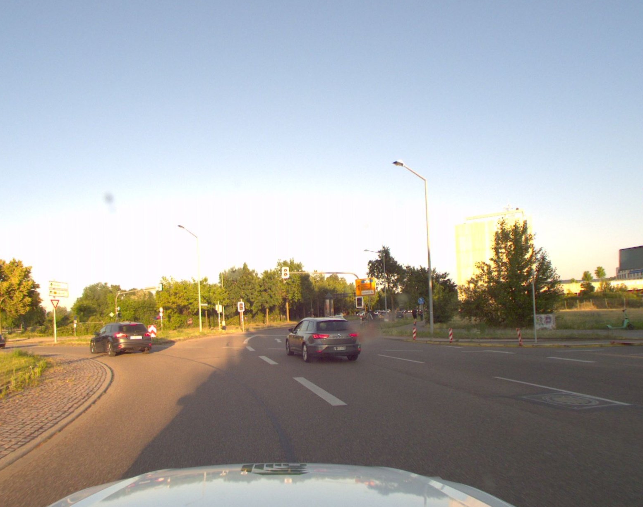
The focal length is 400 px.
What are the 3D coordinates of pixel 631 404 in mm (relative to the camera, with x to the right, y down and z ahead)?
(4605, 2280, 6473)

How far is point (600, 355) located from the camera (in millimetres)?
13079

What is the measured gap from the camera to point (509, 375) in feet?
30.4

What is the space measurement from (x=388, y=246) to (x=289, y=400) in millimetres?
55364

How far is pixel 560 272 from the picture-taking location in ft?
97.0

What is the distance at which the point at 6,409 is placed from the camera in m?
5.53

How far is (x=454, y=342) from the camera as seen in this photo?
1900 centimetres

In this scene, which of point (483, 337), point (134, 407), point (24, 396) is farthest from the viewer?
point (483, 337)

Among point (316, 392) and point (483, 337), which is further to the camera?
point (483, 337)

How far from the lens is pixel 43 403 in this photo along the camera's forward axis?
6.09 meters

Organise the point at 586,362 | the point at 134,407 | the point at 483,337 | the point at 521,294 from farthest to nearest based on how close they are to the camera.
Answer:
the point at 521,294 → the point at 483,337 → the point at 586,362 → the point at 134,407

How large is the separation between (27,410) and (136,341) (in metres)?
10.9

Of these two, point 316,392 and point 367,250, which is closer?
point 316,392

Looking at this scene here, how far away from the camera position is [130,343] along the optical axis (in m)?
15.6

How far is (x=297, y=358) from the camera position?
44.7 feet

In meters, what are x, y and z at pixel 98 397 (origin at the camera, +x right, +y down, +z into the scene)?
(-4.27, 2.69, 6.89)

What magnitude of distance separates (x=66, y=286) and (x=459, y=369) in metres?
31.2

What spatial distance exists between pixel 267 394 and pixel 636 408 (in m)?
5.62

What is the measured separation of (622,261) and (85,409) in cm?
2576

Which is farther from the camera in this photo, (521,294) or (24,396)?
(521,294)

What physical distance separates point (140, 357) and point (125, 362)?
185 centimetres

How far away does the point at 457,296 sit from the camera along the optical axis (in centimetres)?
3249

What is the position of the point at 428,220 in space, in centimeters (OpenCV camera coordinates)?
(631, -184, 2613)
